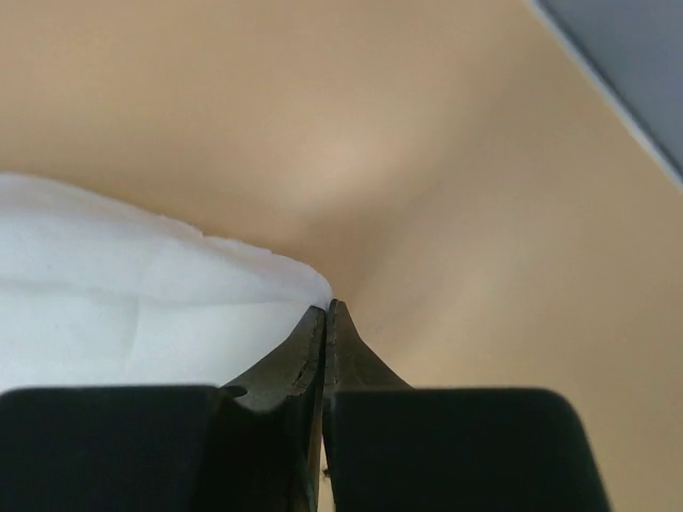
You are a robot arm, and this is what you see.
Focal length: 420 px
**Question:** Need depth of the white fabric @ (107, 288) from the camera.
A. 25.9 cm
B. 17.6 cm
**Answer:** B.

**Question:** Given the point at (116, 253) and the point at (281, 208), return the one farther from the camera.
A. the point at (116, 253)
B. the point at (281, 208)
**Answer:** B.

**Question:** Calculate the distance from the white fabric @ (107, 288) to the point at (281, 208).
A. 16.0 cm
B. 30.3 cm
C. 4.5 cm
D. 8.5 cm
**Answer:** D.

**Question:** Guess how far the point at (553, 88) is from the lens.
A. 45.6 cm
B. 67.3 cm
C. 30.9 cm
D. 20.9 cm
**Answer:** D.

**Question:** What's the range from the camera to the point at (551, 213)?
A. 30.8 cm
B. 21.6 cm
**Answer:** B.

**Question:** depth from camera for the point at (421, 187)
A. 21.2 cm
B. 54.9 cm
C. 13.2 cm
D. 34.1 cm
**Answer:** A.

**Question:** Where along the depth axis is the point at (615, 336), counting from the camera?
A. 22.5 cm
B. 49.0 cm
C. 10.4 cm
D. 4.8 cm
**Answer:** A.

